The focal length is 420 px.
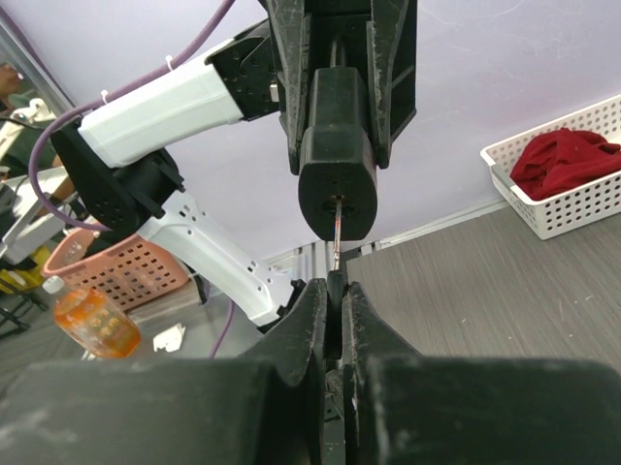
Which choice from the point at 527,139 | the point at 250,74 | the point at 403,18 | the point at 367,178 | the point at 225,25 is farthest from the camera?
the point at 527,139

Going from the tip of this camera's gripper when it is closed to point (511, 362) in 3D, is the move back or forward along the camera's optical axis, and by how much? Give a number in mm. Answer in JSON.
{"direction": "back", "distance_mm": 116}

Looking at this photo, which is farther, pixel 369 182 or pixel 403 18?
pixel 403 18

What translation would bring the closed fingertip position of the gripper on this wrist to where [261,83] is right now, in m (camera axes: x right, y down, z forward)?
(-0.045, -0.132, 0.171)

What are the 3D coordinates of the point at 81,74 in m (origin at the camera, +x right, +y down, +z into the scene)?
(-0.362, -0.253, 0.697)

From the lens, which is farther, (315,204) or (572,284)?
(572,284)

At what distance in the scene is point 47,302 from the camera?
3.282m

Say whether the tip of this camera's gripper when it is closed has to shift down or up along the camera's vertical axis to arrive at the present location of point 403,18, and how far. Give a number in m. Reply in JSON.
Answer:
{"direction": "up", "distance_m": 0.111}

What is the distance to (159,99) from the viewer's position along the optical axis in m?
0.369

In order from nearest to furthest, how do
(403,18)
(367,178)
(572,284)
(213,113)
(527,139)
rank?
(367,178), (403,18), (213,113), (572,284), (527,139)

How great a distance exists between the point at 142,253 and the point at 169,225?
0.471m

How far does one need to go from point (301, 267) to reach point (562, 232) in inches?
18.69

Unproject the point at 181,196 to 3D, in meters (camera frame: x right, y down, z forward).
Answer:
(-0.147, -0.042, 0.499)

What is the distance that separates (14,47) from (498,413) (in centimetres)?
81.9

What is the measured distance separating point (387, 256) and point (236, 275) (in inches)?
13.43

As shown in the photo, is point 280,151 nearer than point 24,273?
Yes

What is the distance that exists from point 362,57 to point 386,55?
2.3 centimetres

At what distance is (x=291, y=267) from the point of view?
866 millimetres

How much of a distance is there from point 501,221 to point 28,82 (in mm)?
796

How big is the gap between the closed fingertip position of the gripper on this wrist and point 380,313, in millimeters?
543

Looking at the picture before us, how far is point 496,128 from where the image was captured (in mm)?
750

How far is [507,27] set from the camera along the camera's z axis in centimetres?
65.0

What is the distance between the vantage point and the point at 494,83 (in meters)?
0.703

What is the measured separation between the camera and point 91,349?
0.833 metres

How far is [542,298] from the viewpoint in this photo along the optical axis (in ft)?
1.835

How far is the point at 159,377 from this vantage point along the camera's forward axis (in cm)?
3.4

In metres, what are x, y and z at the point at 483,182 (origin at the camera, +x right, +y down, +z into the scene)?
(0.348, -0.100, 0.817)
